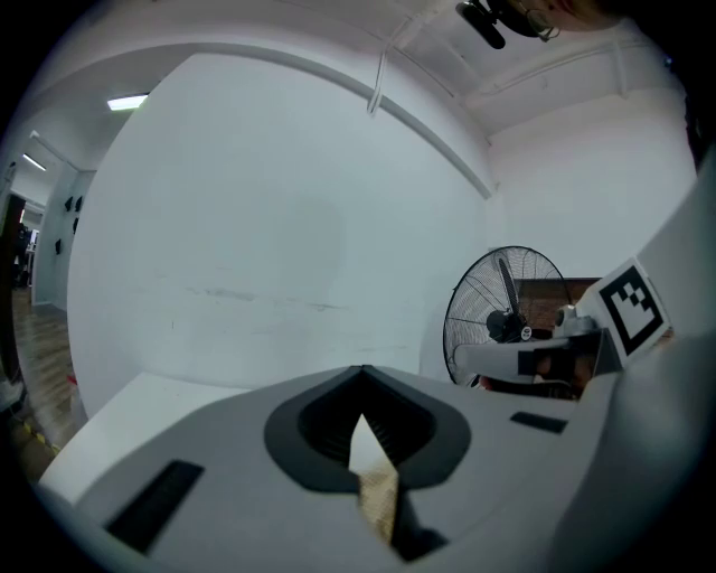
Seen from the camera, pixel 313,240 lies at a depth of 539 mm.
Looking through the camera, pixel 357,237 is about 615 mm away.
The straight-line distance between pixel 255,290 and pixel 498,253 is 945 mm.
